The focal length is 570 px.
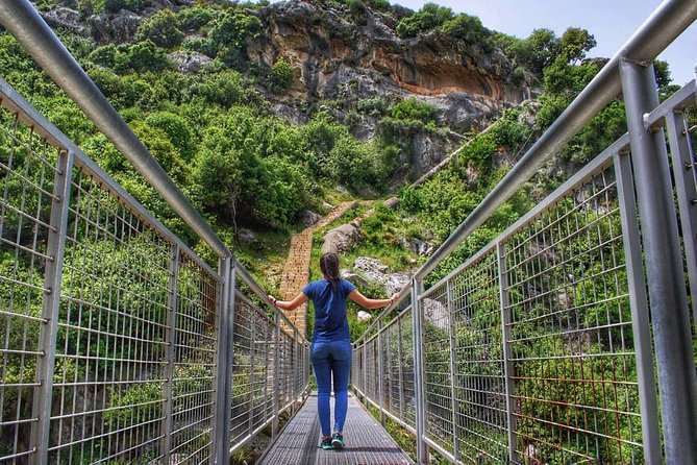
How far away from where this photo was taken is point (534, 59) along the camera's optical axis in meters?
48.0

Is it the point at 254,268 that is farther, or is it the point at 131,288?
the point at 254,268

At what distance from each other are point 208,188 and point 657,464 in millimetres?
22637

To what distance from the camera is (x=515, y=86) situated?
44250mm

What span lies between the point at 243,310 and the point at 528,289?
225 cm

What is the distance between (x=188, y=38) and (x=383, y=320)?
4326 centimetres

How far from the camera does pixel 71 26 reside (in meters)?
45.1

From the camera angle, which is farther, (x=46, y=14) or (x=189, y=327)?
(x=46, y=14)

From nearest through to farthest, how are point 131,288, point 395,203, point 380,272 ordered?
point 131,288 < point 380,272 < point 395,203

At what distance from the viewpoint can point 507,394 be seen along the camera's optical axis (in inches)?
85.7

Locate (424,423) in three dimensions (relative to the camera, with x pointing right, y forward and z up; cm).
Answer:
(51, 383, -127)

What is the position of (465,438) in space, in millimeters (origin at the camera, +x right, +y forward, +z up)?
(572, 2816, -1009)

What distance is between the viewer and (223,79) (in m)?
37.4

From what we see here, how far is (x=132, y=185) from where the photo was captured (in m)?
17.9

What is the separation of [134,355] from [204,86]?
122ft

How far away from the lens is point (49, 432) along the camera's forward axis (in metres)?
1.32

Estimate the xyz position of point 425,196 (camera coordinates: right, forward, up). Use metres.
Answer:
(4.15, 30.94, 1.94)

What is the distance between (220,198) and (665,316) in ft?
74.2

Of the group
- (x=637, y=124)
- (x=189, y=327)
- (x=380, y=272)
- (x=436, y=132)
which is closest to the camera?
(x=637, y=124)

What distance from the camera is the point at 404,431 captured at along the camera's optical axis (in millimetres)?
5914

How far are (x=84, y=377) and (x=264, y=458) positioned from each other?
272 centimetres

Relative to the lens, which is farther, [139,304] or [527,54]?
[527,54]

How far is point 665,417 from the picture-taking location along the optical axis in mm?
1095
